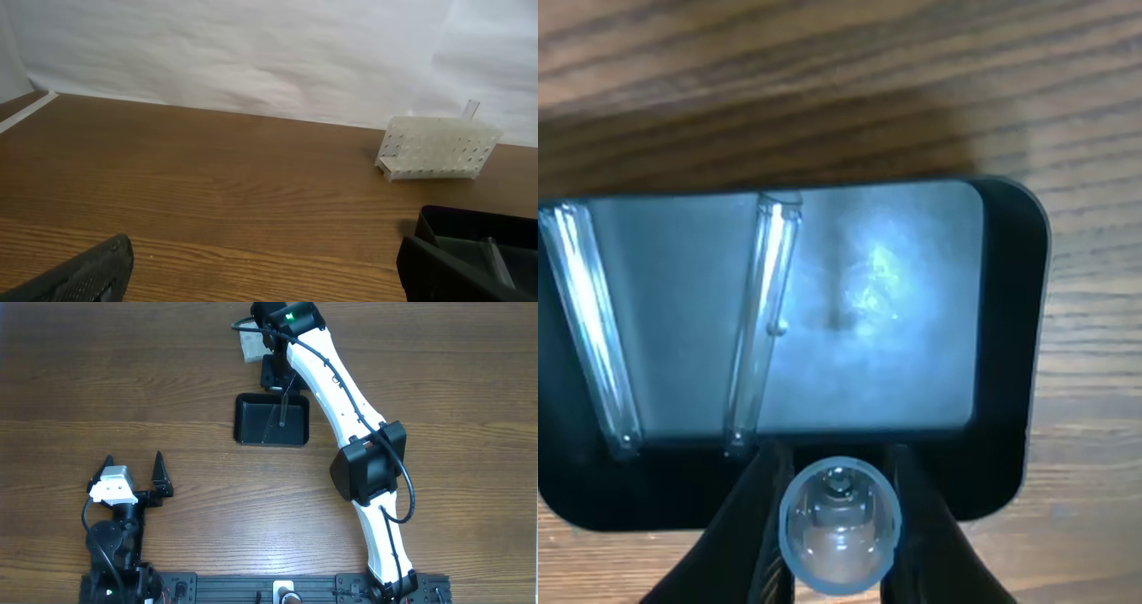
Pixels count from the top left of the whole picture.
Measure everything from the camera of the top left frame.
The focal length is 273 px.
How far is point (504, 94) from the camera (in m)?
0.574
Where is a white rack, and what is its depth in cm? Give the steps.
Location: (433, 147)
Opposite edges: (380, 149), (493, 149)
Size in the image = 493 − 380 = 113 px
True size ≈ 17.7 cm
Distance = focal length × true size ÷ size in the image = 273 × 17.7 ÷ 113 = 42.8 cm
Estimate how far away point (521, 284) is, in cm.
29.8
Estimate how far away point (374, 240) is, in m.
0.339
